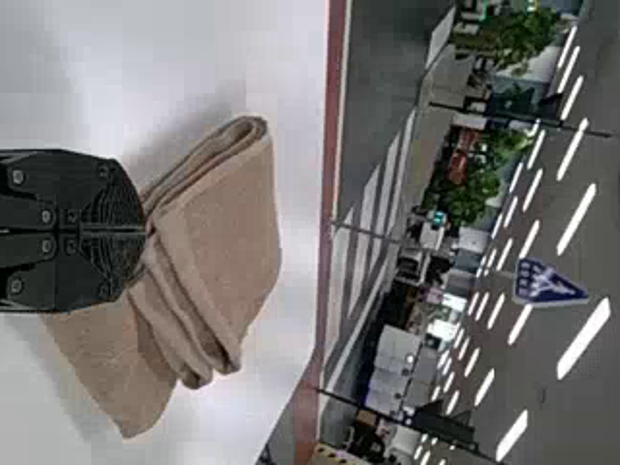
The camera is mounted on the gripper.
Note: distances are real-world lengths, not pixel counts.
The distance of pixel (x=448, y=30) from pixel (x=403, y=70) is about 3.13 m.
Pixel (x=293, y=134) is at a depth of 0.50 m.
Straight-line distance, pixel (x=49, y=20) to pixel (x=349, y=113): 3.54 m.
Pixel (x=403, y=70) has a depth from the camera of 5.02 m.
